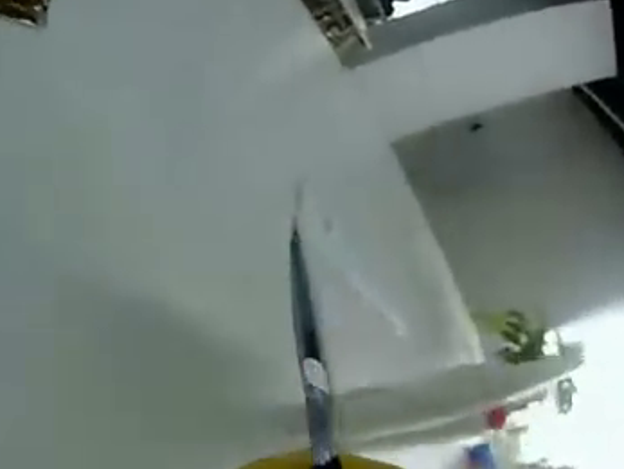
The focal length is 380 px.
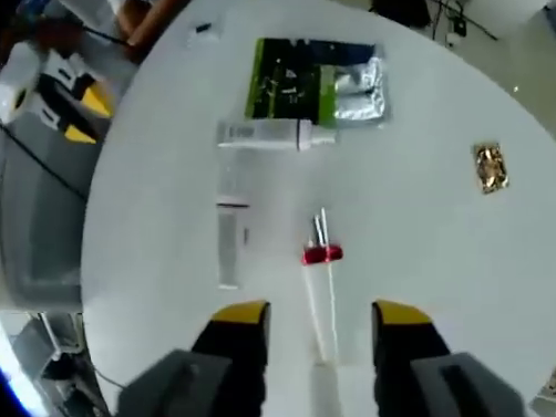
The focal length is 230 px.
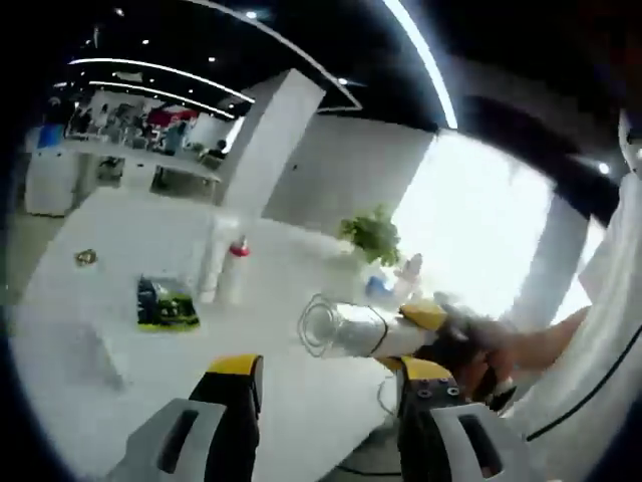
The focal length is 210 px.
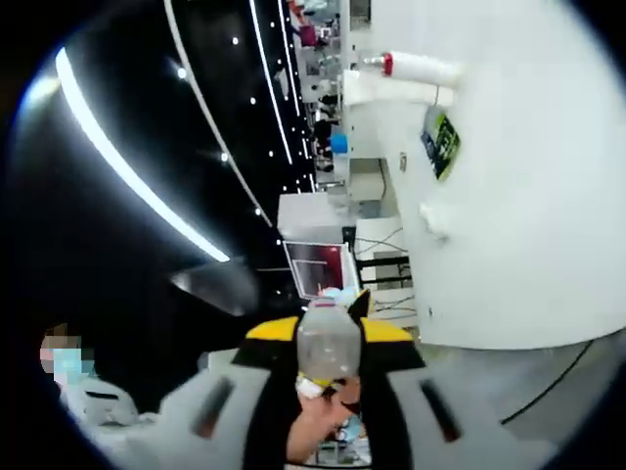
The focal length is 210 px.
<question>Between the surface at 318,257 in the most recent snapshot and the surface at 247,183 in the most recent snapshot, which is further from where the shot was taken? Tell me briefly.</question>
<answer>I think the surface at 247,183 in the most recent snapshot.</answer>
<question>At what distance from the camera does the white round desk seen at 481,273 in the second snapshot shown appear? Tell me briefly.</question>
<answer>It's 0.20 m away.</answer>
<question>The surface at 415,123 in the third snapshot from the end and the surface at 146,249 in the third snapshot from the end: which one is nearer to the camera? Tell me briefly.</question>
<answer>The closer one is the surface at 415,123 in the third snapshot from the end.</answer>
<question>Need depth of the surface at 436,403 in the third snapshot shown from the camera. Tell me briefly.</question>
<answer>Maybe 0.06 m.</answer>
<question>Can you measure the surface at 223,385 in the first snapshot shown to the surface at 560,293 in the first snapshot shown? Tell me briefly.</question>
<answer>Roughly 2.60 m in a straight line.</answer>
